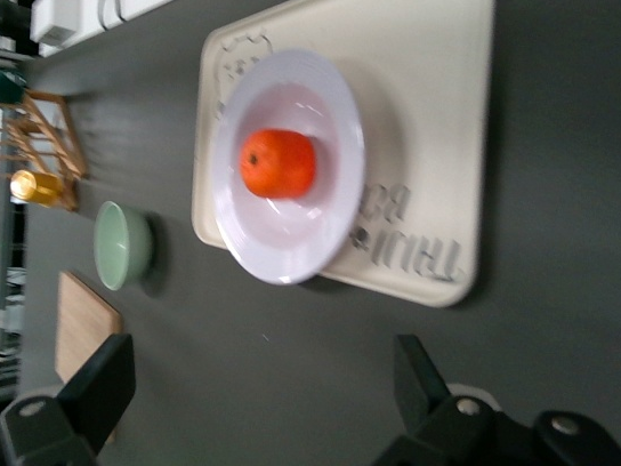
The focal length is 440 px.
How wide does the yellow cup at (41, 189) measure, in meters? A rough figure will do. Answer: Roughly 0.07 m.
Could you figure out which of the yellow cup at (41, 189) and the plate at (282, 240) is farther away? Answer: The yellow cup.
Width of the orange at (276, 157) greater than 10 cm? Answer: No.
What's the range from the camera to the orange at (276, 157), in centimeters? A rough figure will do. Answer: Roughly 39 cm.
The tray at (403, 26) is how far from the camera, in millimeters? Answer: Roughly 360 mm.
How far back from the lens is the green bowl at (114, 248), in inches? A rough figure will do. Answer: Roughly 29 in.
